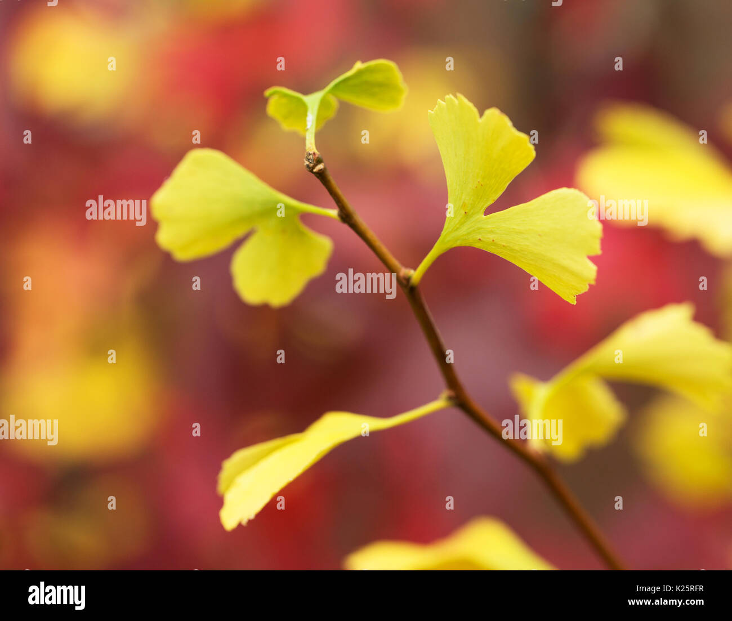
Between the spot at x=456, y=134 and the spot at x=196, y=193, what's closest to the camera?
the spot at x=456, y=134
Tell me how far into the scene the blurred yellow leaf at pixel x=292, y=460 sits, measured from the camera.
0.237 metres
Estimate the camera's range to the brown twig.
0.255 metres
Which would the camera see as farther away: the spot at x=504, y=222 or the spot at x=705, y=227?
the spot at x=705, y=227
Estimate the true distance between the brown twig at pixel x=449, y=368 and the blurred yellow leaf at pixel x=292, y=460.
0.051 metres
